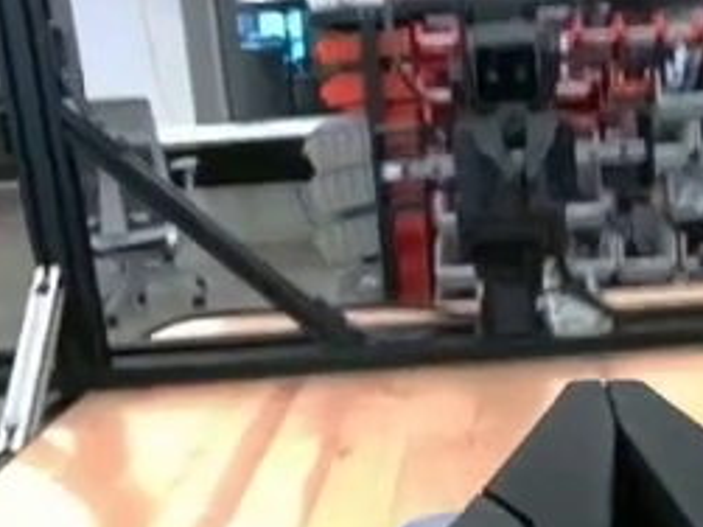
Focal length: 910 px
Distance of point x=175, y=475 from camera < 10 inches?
Nope
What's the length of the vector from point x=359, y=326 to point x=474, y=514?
Somewhere around 28 inches.
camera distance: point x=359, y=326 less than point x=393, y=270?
Yep
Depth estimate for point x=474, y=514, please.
The camera is 3 inches from point x=474, y=514.
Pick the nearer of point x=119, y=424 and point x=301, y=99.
Point x=119, y=424 is nearer the lens.
